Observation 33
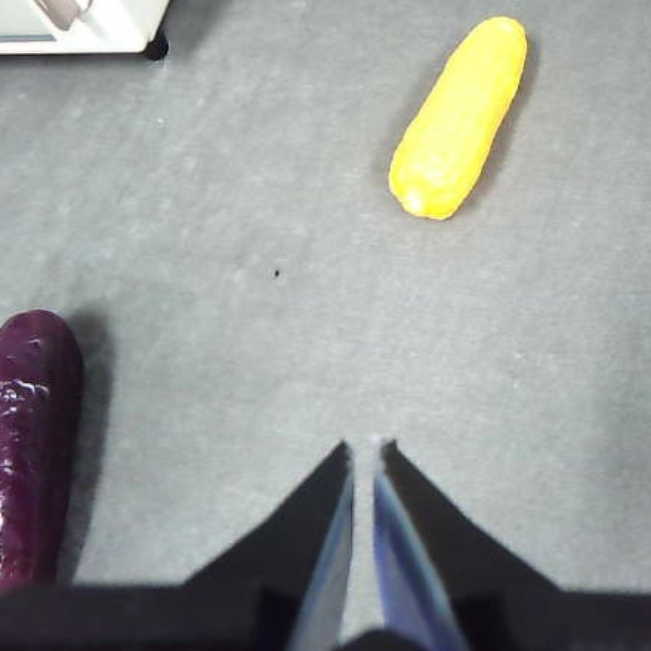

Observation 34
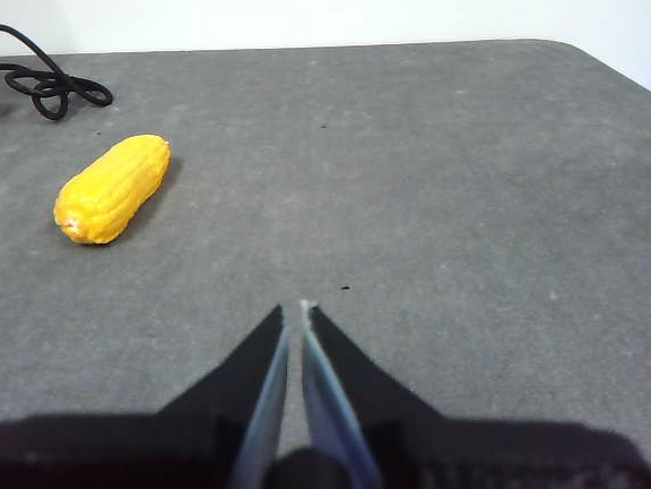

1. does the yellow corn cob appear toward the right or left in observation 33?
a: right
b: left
a: right
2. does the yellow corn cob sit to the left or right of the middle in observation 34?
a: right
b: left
b: left
